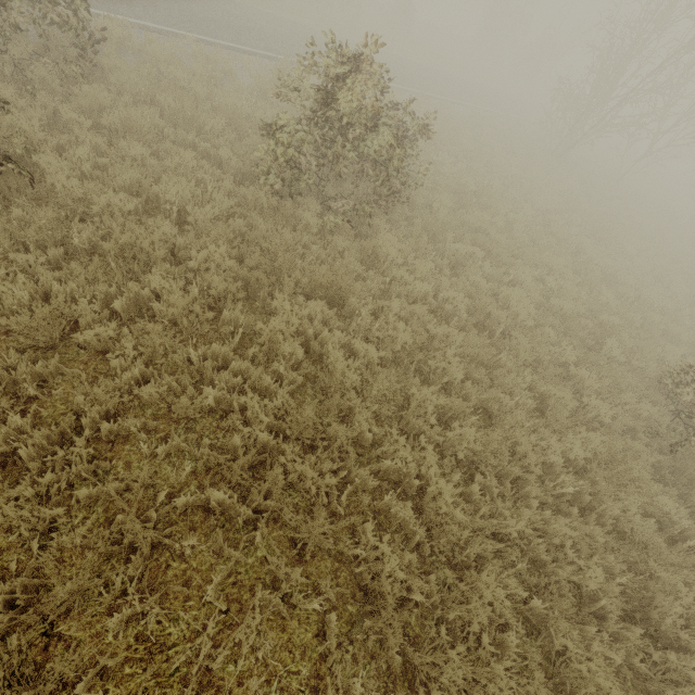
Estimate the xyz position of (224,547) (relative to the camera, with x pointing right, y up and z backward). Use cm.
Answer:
(-110, -178, -309)

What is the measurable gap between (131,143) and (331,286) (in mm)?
4455

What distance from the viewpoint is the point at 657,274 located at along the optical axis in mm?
12594

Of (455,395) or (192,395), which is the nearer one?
(192,395)

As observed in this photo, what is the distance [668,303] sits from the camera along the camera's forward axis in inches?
417

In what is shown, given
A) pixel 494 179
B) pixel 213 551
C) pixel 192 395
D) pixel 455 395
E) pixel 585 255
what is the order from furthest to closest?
pixel 494 179, pixel 585 255, pixel 455 395, pixel 192 395, pixel 213 551

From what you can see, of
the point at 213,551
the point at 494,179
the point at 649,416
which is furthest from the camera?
the point at 494,179

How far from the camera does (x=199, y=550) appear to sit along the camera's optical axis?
3.13 metres

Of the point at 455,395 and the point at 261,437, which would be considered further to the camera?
the point at 455,395

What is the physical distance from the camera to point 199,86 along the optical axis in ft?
28.1

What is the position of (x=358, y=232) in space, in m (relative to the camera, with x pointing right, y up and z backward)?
(0.26, 2.57, -7.80)

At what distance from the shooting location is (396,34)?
30594mm

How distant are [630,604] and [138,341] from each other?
22.1ft

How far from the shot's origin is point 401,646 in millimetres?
3088

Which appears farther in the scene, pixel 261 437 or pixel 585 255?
pixel 585 255

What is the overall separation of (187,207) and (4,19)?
5.01m

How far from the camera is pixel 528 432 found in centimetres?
538

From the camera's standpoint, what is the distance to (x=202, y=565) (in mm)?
3178

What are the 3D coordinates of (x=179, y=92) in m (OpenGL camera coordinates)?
(-3.79, 5.75, -7.84)

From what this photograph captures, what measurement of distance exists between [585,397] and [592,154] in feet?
93.6

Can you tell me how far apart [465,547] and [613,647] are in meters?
1.87

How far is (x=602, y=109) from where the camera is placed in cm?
1798

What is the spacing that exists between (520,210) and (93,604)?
13996 millimetres
